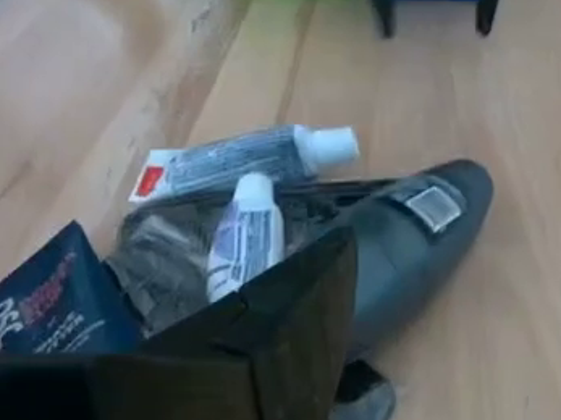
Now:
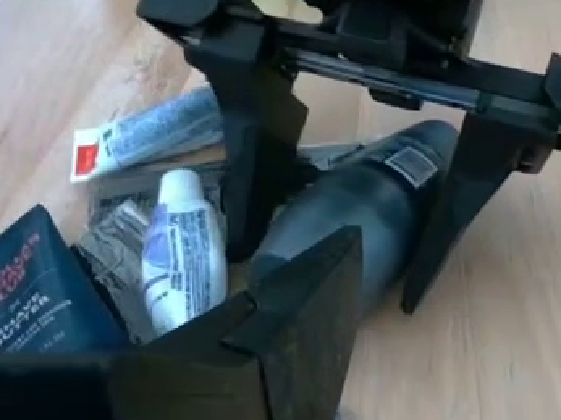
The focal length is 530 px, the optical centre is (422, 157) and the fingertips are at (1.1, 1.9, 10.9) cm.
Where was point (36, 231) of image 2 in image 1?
[72, 249]
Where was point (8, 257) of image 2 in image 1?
[47, 273]
